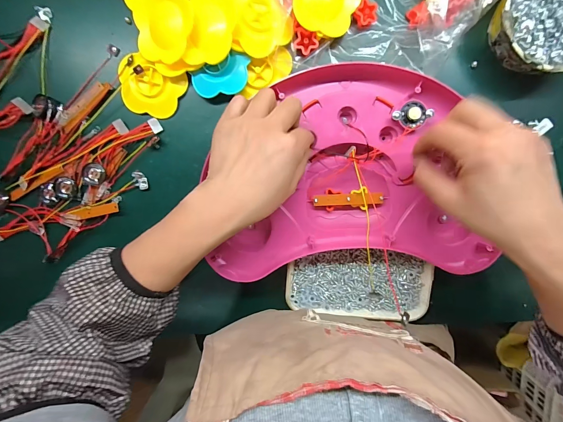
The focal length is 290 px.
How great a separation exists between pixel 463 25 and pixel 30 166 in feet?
1.756

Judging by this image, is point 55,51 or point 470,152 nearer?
point 470,152

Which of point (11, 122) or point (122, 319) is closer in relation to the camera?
point (122, 319)

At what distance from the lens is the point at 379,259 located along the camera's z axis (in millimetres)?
358

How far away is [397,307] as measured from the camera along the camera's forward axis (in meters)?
0.359

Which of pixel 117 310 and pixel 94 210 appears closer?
pixel 117 310

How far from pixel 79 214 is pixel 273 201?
27.2 centimetres

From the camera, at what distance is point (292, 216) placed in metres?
0.335

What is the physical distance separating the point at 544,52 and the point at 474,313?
107.9 centimetres

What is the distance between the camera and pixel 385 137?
33.3 centimetres

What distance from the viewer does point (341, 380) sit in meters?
0.176

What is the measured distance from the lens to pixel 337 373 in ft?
0.603

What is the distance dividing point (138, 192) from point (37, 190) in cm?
12.9

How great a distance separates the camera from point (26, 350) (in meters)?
0.227

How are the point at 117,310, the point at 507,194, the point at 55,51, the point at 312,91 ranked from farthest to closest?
1. the point at 55,51
2. the point at 312,91
3. the point at 117,310
4. the point at 507,194

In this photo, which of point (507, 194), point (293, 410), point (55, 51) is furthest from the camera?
point (55, 51)

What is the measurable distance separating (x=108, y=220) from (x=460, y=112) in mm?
406

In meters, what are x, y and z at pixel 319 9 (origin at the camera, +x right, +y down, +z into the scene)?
(0.042, -0.219, 0.315)

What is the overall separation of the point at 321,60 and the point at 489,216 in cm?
24.7

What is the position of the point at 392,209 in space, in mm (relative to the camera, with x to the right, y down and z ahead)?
(128, -2, 328)

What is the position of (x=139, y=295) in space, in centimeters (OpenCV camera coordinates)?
(-12.3, 7.3, 24.9)

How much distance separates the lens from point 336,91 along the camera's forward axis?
0.318 metres

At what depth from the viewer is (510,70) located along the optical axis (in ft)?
1.087
